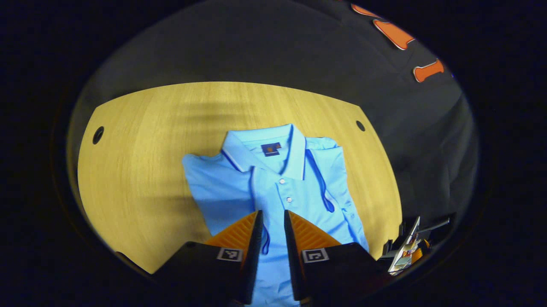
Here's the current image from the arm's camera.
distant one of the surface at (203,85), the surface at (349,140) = The surface at (349,140).
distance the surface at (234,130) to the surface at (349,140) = 328 mm.
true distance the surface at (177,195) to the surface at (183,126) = 145 mm.
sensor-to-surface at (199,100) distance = 250 mm.
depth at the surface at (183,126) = 215 mm.
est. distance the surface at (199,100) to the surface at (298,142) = 246 mm.
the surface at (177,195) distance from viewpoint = 166 mm.
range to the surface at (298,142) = 278 mm.
